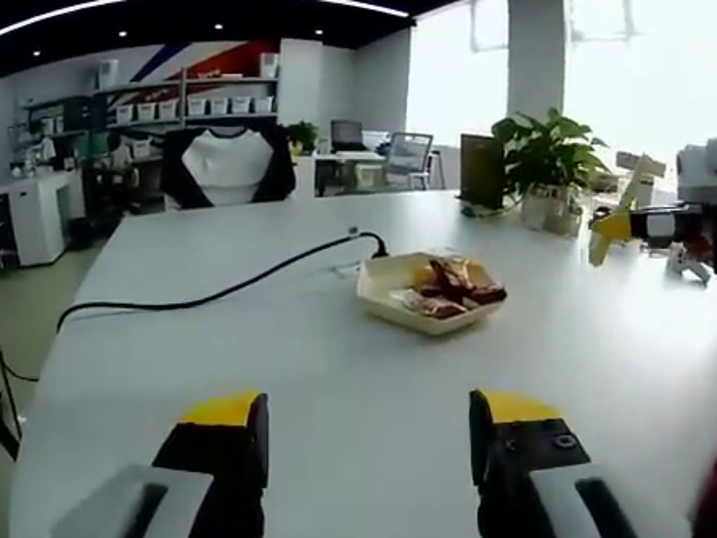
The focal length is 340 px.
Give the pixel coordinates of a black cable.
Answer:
(193, 304)

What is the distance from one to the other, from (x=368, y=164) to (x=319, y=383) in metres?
2.842

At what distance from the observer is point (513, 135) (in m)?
0.884

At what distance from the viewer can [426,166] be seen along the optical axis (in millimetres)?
2724

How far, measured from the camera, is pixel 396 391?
30.6 centimetres

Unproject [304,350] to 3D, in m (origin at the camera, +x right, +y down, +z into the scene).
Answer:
(-0.059, 0.090, 0.361)

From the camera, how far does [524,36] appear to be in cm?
213.4

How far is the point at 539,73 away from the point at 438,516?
9.840 feet

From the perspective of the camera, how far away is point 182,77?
11.769 ft

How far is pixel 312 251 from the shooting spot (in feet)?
1.734

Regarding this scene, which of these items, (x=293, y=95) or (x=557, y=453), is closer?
(x=557, y=453)

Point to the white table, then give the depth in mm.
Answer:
[249, 362], 335 mm

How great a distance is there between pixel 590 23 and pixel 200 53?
4834 millimetres

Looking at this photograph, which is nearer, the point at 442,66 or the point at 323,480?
the point at 323,480

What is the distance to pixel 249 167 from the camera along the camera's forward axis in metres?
1.068

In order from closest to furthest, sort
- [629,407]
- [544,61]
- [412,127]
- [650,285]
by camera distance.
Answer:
[629,407] → [650,285] → [544,61] → [412,127]

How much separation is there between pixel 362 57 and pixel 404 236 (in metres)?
5.001

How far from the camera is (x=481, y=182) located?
3.624 ft

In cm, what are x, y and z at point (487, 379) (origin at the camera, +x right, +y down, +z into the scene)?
(13.1, 11.6, 31.7)
